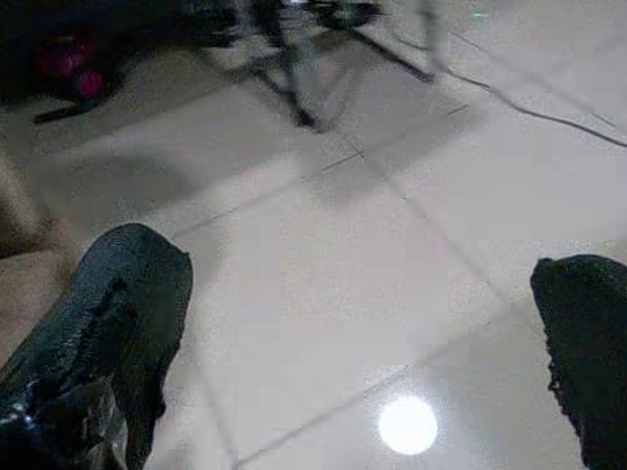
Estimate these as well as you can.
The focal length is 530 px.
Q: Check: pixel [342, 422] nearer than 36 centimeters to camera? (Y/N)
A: N
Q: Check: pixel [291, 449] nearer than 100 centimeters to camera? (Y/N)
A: Y
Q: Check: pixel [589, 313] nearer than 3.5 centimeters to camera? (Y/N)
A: N
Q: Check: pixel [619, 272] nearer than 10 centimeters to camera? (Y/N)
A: Y
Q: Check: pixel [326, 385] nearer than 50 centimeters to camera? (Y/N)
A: N
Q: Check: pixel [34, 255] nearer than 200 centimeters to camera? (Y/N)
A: Y
